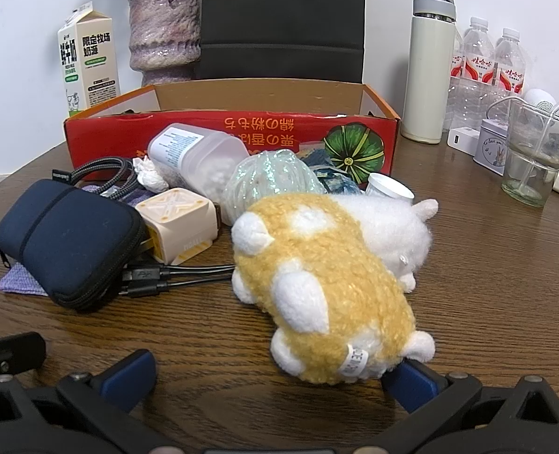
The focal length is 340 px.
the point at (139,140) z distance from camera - 30.7 centimeters
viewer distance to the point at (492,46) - 46.6 centimeters
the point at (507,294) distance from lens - 19.3 centimeters
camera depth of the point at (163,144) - 24.7 centimeters
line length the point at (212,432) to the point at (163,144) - 20.2 centimeters
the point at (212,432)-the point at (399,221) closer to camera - the point at (212,432)
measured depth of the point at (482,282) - 20.5 centimeters
